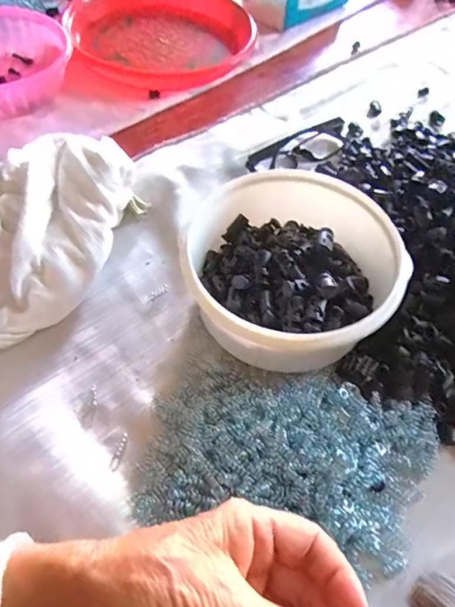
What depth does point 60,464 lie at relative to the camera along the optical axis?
12.01 inches

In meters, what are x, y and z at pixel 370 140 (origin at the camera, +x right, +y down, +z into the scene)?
(0.170, -0.194, 0.535)

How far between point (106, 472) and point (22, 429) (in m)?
0.067

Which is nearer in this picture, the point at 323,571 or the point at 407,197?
the point at 323,571

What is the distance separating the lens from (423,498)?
0.314 meters

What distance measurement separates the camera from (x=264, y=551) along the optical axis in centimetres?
22.2

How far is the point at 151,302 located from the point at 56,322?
0.268 ft

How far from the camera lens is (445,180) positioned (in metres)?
0.408

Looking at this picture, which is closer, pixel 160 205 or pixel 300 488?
pixel 300 488

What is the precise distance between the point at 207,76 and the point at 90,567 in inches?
22.09

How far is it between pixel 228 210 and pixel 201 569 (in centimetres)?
26.9

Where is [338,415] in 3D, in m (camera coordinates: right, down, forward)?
(0.081, 0.081, 0.327)

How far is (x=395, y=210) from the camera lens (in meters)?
0.411

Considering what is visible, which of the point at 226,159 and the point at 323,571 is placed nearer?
the point at 323,571

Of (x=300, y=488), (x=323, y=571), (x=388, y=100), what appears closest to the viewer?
(x=323, y=571)

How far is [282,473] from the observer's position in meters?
0.301

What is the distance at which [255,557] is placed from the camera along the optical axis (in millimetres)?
222

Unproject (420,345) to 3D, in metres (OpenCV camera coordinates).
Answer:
(0.150, 0.033, 0.348)

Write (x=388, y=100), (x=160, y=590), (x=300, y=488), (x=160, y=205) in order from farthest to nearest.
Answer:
(x=388, y=100) → (x=160, y=205) → (x=300, y=488) → (x=160, y=590)

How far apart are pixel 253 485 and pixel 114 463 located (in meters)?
0.100

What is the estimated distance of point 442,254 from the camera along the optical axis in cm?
36.3

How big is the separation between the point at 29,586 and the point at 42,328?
0.682 feet

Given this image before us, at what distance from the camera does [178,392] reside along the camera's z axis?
0.346 meters
